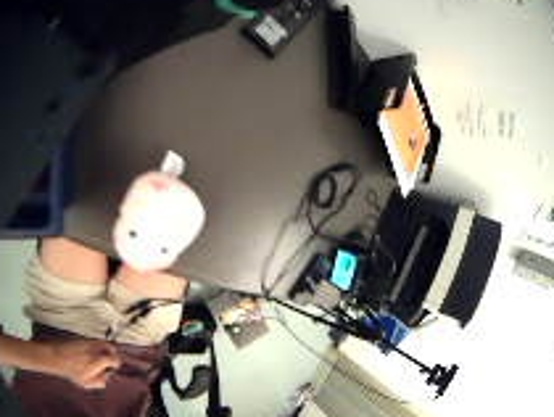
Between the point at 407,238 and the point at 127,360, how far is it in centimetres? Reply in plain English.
The point at 407,238 lies at a distance from the point at 127,360 of about 121.2cm.
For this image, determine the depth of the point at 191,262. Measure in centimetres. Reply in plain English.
The distance between the lens and the point at 191,262 is 34.3cm.
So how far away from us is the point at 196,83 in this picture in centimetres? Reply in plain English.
Seen from the camera, the point at 196,83 lies at a depth of 28.7cm.
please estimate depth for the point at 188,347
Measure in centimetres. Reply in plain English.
The camera is separated from the point at 188,347 by 100.3cm.
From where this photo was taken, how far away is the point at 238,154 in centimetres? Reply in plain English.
The point at 238,154 appears at a camera distance of 35.5cm.
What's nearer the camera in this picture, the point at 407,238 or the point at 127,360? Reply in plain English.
Measured from the camera, the closer of the point at 407,238 and the point at 127,360 is the point at 127,360.
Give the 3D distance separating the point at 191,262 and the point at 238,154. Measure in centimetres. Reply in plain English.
The actual distance between the point at 191,262 and the point at 238,154 is close to 21.7cm.
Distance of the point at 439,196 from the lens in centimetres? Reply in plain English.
The z-distance from the camera to the point at 439,196 is 93.8cm.
